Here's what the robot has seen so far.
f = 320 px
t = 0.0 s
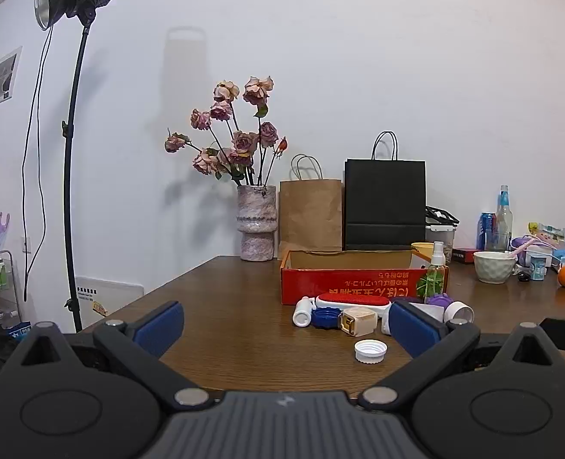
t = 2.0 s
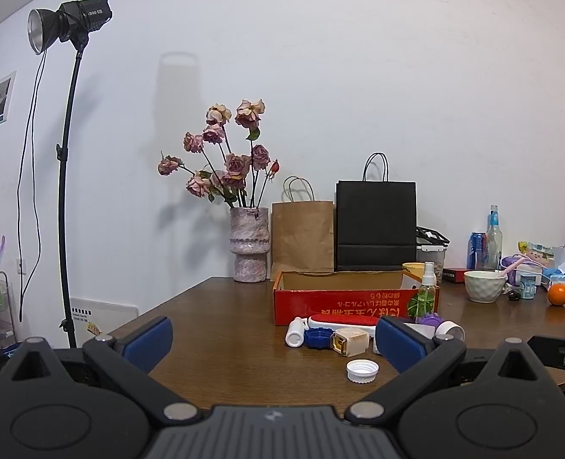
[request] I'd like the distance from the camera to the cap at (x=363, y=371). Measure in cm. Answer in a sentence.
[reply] It's about 36.1 cm away.
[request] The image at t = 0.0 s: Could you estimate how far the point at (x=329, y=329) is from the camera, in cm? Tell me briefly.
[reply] Close to 48.1 cm.
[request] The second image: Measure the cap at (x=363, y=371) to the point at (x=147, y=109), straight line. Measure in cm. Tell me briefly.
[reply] ~123.5 cm
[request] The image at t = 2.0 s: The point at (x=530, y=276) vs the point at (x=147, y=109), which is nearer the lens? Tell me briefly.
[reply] The point at (x=530, y=276), by the look of it.
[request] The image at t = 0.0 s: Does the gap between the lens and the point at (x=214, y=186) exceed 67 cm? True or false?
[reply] true
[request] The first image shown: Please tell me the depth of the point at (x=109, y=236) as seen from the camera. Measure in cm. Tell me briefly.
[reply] About 122.3 cm from the camera.
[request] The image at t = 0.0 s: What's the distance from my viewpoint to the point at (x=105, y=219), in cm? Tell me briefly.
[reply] About 121.9 cm from the camera.
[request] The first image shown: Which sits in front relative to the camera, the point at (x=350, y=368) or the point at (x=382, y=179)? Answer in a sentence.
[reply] The point at (x=350, y=368) is closer.
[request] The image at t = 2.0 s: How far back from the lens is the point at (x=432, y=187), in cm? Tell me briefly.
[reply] Roughly 104.0 cm.
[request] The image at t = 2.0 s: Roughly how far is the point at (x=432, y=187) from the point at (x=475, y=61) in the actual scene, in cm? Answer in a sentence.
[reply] I get 60.3 cm.
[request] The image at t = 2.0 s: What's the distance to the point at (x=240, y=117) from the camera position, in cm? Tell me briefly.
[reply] 79.5 cm from the camera.
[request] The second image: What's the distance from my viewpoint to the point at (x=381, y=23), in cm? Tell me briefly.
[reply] About 104.4 cm.
